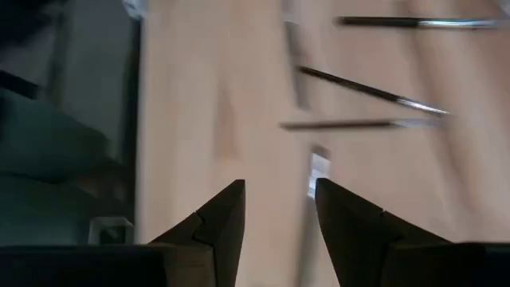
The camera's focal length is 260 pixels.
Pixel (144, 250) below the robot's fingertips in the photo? Yes.
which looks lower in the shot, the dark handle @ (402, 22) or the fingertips The fingertips are lower in the shot.
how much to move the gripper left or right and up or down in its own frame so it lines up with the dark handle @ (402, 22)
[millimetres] Move the gripper 128 millimetres right and 78 millimetres up.
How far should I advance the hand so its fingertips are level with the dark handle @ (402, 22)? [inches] 7 inches from the fingertips.
